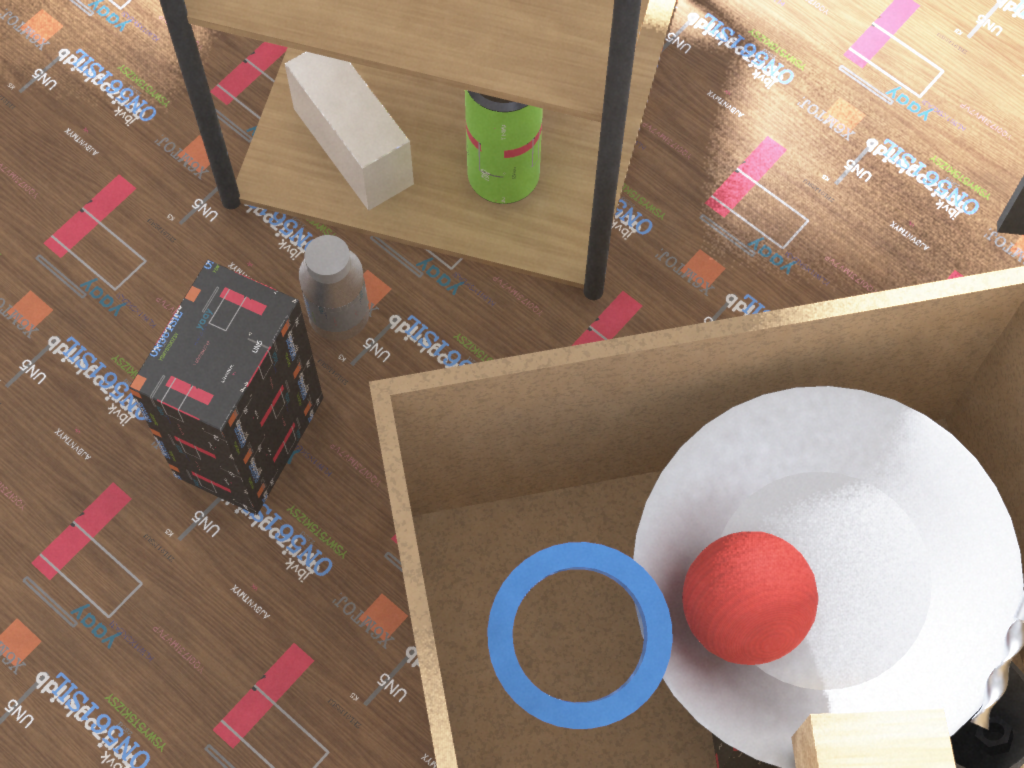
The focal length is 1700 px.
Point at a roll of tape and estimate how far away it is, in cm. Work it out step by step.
Position in the image: (648, 612)
Edges: (580, 542), (580, 728)
Apparent size = 728 - 542 = 186 px
Actual size: about 10.3 cm
Distance from the camera = focal length * actual size / apparent size = 1700 * 10.3 / 186 = 94.1 cm
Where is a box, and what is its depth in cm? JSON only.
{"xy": [230, 386], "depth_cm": 101.8}
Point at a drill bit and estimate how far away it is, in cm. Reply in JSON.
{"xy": [1001, 669], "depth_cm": 95.8}
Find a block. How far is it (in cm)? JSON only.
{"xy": [351, 126], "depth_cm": 119.4}
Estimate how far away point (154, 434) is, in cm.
108.9
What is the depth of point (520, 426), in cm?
103.7
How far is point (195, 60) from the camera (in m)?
1.071
